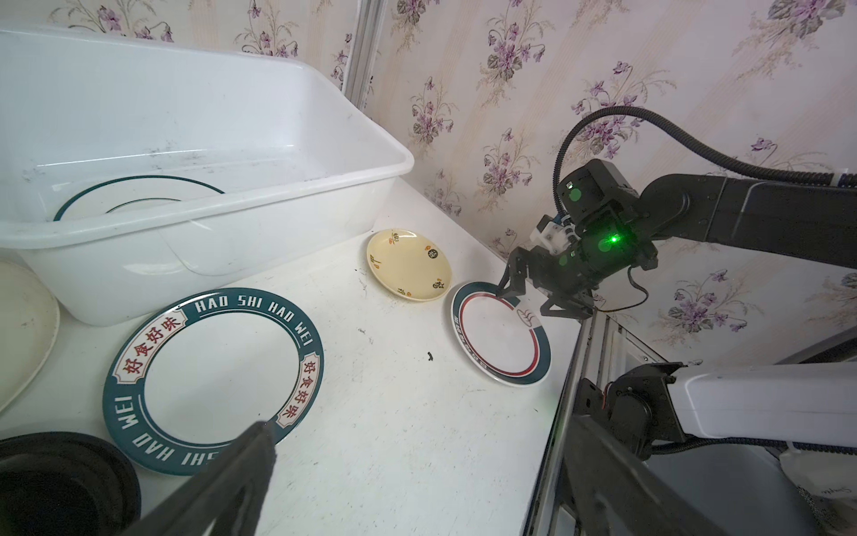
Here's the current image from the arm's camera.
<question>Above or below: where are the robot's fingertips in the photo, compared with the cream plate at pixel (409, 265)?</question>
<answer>Below</answer>
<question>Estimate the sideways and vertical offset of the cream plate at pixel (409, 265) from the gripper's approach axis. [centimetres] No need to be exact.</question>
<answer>Left: 2 cm, down: 15 cm</answer>
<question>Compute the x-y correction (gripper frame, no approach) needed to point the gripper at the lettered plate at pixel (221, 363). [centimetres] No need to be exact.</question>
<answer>Left: 20 cm, down: 14 cm</answer>
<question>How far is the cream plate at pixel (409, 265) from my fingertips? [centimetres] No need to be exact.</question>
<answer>43 cm</answer>
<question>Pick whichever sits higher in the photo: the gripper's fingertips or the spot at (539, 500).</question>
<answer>The gripper's fingertips</answer>
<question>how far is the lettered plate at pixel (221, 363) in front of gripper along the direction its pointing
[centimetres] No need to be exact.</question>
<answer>18 cm</answer>
